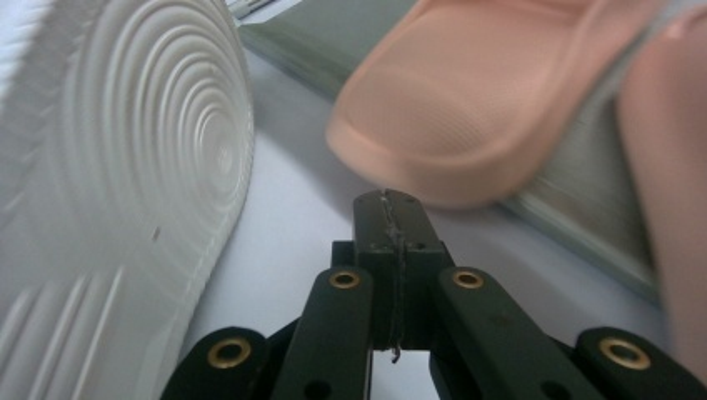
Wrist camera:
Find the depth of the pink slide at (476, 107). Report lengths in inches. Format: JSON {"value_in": 5.5}
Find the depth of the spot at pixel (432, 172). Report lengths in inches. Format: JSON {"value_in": 5.3}
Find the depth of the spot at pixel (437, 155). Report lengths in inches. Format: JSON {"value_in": 5.4}
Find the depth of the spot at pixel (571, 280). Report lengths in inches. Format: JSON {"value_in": 5.3}
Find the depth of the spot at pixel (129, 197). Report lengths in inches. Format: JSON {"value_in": 3.9}
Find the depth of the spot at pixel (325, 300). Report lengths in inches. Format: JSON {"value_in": 2.5}
